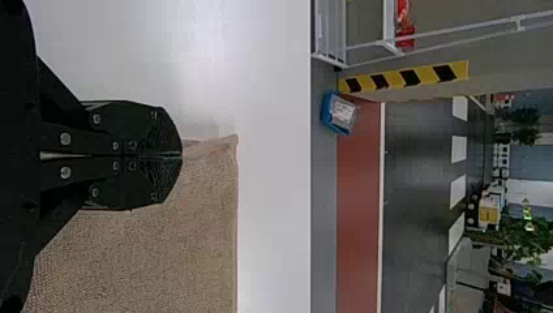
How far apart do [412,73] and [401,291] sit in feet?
8.995

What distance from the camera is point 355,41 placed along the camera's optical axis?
6.352 feet

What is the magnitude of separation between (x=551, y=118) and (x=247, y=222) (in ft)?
47.032

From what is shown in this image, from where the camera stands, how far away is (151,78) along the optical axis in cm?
23.1

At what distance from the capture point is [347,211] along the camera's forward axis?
7.328 ft

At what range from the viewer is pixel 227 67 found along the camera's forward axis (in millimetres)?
286

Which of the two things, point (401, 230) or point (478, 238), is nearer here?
point (401, 230)

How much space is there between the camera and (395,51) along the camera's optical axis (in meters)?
1.595

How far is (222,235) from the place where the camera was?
28.1 centimetres

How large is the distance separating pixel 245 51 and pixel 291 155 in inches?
5.48

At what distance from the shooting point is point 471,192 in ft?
25.399

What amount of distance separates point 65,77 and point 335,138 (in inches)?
77.29

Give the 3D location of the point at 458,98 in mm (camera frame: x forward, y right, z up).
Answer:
(5885, 3819, 1195)

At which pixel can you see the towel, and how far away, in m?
(163,254), 0.236 m

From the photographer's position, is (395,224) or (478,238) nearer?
(395,224)

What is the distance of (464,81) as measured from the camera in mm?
1677

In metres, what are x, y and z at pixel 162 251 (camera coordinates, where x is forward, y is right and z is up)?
(0.235, -0.095, -0.080)

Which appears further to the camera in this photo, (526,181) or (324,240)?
(526,181)
